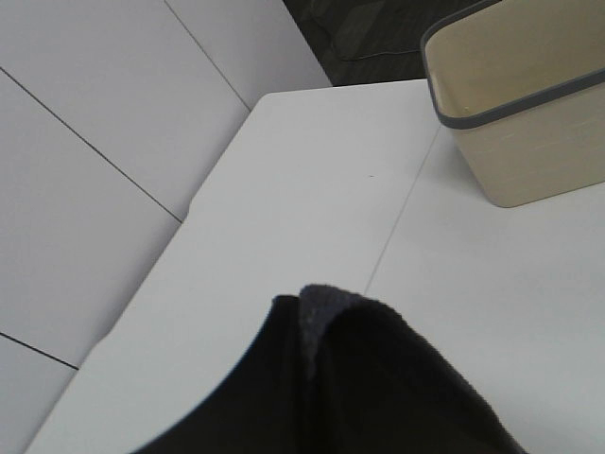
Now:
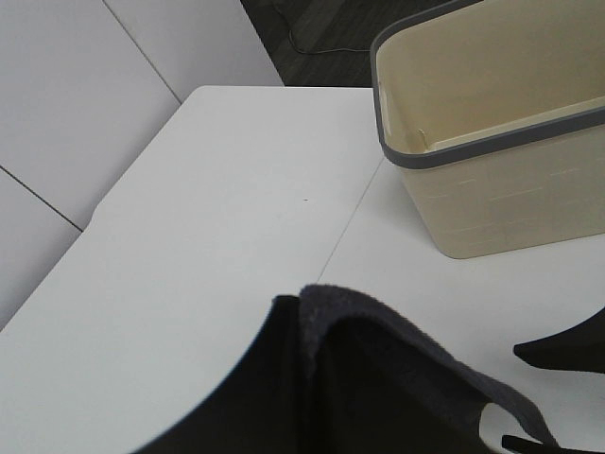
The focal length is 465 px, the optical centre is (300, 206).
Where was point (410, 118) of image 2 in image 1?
[458, 97]
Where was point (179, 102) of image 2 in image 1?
[248, 109]
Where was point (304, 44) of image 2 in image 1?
[346, 52]
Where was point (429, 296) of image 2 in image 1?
[485, 238]
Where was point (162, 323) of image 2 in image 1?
[260, 283]
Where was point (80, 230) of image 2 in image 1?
[180, 221]
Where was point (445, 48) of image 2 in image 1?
[484, 36]
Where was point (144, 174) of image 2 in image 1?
[226, 171]
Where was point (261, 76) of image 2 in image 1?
[314, 81]
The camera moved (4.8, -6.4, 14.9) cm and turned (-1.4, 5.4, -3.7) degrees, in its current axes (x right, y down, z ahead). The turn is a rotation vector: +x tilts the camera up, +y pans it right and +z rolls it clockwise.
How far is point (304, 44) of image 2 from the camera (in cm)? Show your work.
Match in image 1: (346, 52)
Lens distortion: small
Without the rotation = (346, 52) rotated by (1.4, -5.4, 3.7) degrees = (312, 42)
Parallax in x = 312 - 304 = 8 px, too small to triangulate
Estimated depth ~ 254.7 cm
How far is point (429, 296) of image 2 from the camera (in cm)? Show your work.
Match in image 1: (485, 238)
Lens distortion: small
Without the rotation = (485, 238) rotated by (1.4, -5.4, 3.7) degrees = (434, 236)
Parallax in y = 236 - 296 = -60 px
Pixels from centre = 236 - 206 = 30 px
Depth = (focal length * move down - pixels from centre * move ahead) / parallax = (465 * (-6.4) - 30 * 14.9) / (-60) = (-2976 - 447) / (-60) = -3423 / (-60) = 57.0 cm
